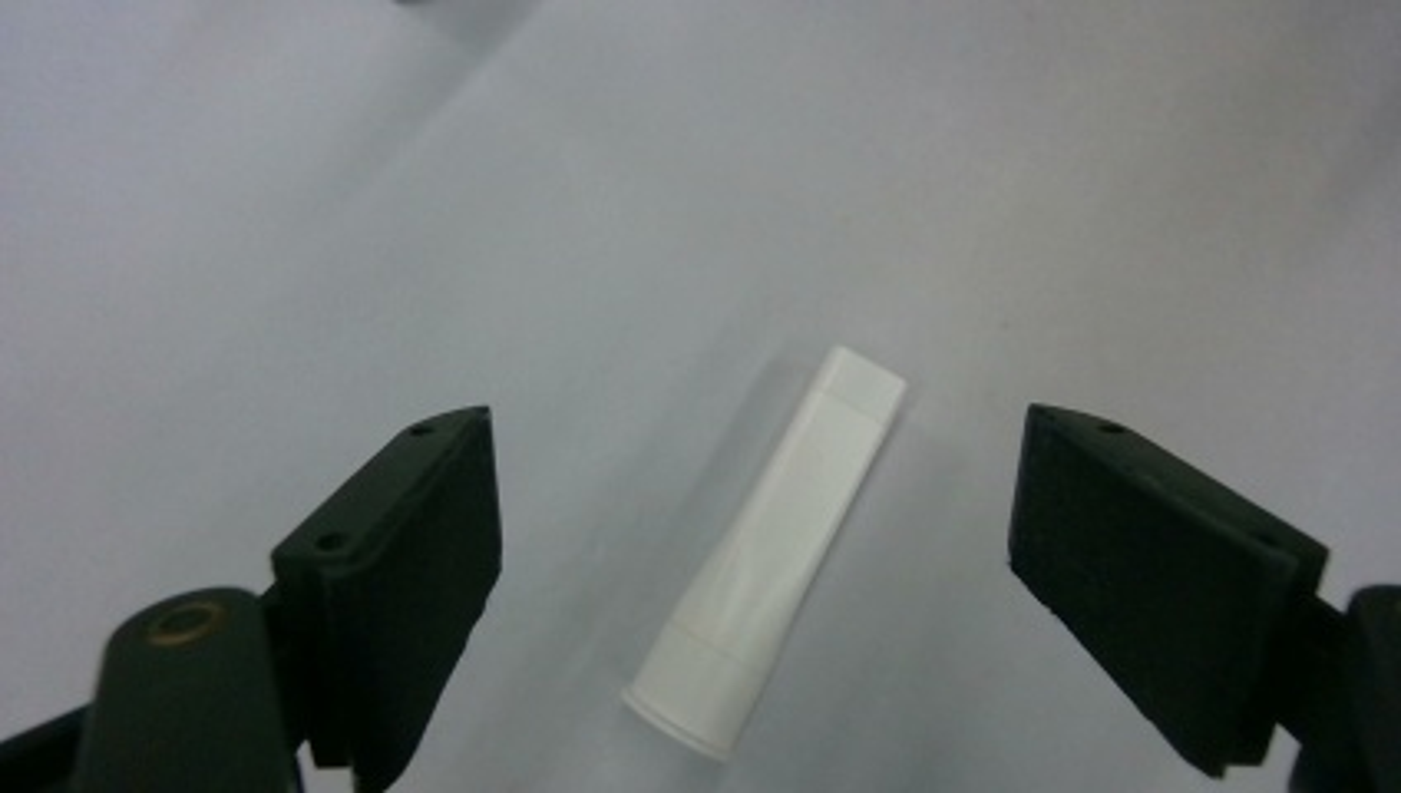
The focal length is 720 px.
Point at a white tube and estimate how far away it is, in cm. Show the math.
Location: (692, 692)
Edges: (671, 734), (859, 359)
Span in the image = sqrt((859 - 671)^2 + (734 - 359)^2) = 419 px
Real span ≈ 8.6 cm
Distance from the camera = focal length * real span / span in the image = 720 * 8.6 / 419 = 14.8 cm
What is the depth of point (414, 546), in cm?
7.4
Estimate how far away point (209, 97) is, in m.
0.19
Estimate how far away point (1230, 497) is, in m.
0.07
